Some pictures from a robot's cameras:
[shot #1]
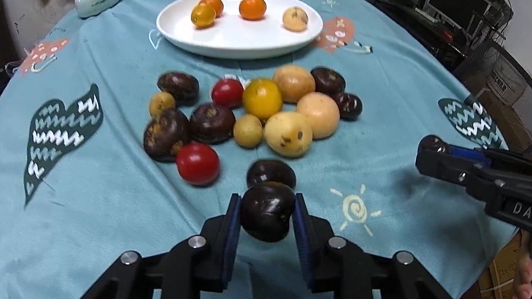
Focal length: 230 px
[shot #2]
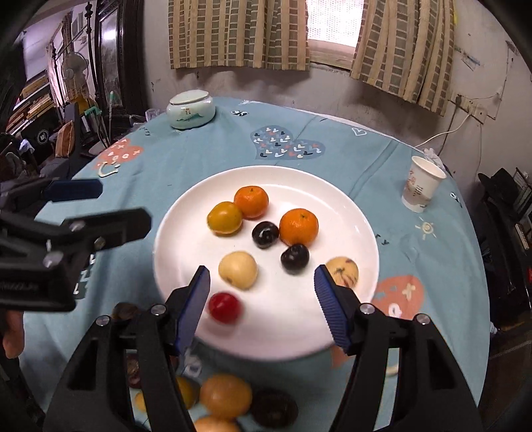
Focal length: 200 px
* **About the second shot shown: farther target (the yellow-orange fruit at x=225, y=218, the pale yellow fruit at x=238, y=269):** The yellow-orange fruit
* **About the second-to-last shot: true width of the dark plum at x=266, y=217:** 2.6 cm
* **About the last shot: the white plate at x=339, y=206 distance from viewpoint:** 26.5 cm
